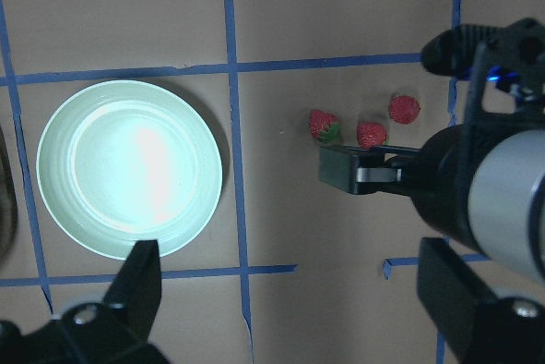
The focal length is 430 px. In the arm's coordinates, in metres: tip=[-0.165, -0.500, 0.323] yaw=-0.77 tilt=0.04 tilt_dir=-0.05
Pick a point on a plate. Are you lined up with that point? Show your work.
Plate: pixel (130, 173)
Where the gripper would land: (265, 128)
Offset right in the image ≈ -0.152 m
Offset up in the image ≈ -0.047 m
Image right, in the arm's axes = (cos(yaw), sin(yaw)) = (cos(-0.77), sin(-0.77)) = (0.718, -0.696)
Image up, in the arm's axes = (-sin(yaw), cos(yaw)) = (0.696, 0.718)
Move = offset right × image right + offset up × image up = -0.152 × (0.718, -0.696) + (-0.047) × (0.696, 0.718) = (-0.142, 0.072) m
Target = tip + move = (-0.165, -0.500) + (-0.142, 0.072) = (-0.307, -0.428) m
Length of the move = √((-0.142)² + 0.072²) = 0.159 m
Lined up (within 0.02 m)? 0.159 ≥ 0.02, so no
